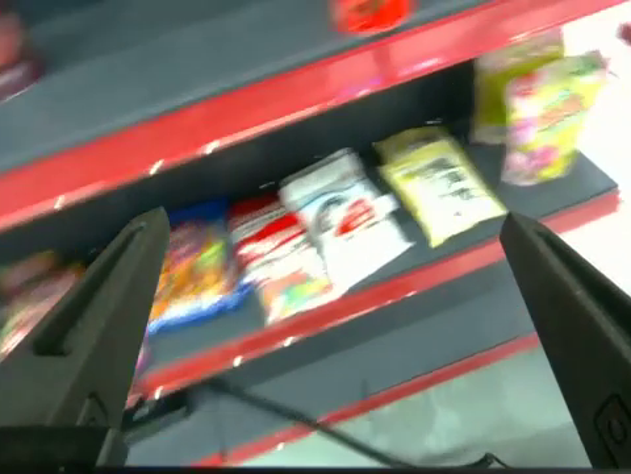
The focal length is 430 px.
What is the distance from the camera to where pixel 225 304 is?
716 mm

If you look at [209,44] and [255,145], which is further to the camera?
[255,145]

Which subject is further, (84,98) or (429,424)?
(429,424)

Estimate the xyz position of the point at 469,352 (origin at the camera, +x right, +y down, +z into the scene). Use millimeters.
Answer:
(364, 272, 1024)

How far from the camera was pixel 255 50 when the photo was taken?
0.40 meters

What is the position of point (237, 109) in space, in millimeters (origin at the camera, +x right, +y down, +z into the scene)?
(-68, -110, 381)

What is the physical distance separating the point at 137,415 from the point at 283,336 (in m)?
0.55

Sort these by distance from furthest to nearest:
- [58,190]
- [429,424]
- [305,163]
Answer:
[429,424], [305,163], [58,190]

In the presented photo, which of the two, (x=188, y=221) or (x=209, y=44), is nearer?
(x=209, y=44)

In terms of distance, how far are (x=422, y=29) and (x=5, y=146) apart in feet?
1.26

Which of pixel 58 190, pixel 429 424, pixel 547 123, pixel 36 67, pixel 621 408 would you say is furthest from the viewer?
pixel 429 424

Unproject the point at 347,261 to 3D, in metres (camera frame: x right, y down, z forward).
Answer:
(0.055, 0.042, 0.726)

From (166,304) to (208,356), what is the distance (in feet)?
0.37

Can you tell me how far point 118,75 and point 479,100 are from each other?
24.03 inches

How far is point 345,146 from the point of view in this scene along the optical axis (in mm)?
872

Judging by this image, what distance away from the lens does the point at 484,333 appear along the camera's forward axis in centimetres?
104.2

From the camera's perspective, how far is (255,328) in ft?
2.31

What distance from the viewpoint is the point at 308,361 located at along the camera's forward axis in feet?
3.50

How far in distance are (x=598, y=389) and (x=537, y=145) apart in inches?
28.71

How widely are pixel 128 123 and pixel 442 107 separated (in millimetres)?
674

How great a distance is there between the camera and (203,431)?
3.336 ft

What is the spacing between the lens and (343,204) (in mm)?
766

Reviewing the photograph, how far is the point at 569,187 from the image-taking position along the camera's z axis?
30.51 inches
